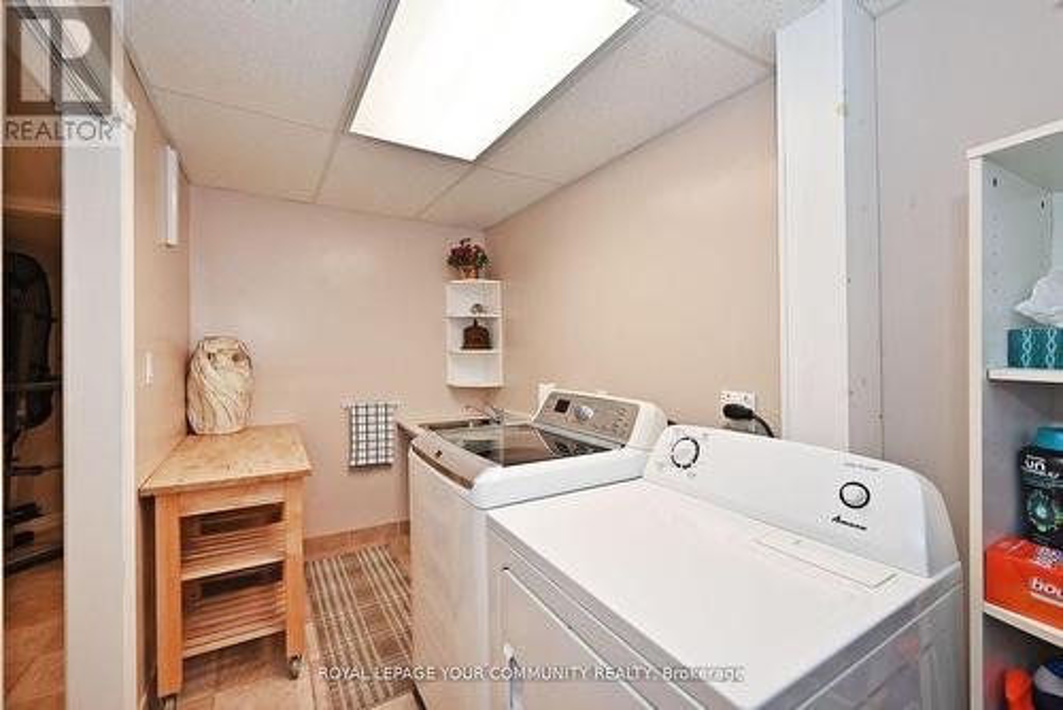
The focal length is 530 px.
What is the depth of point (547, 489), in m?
1.318
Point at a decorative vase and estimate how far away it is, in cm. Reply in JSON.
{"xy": [220, 385], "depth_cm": 218.6}
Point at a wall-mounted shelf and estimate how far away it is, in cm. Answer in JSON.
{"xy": [462, 319], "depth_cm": 298.2}
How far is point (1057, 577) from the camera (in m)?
0.934
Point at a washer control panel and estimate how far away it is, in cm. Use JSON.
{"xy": [811, 494], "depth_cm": 113.7}
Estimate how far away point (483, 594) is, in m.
1.234
